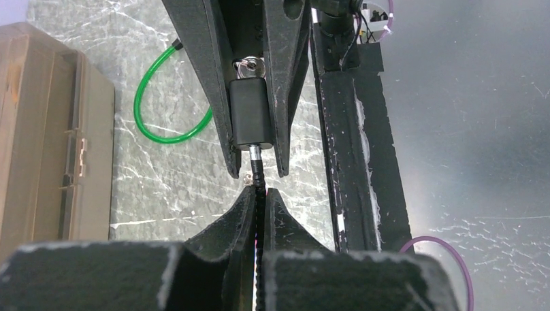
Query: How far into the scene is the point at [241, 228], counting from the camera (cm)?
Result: About 9.0 cm.
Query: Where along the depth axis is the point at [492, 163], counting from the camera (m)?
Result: About 0.495 m.
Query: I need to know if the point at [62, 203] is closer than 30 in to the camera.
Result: Yes.
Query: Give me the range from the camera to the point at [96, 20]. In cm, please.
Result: About 71.5 cm.
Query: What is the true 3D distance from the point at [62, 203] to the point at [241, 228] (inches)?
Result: About 20.2 in.
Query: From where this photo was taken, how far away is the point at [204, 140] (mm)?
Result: About 589 mm.
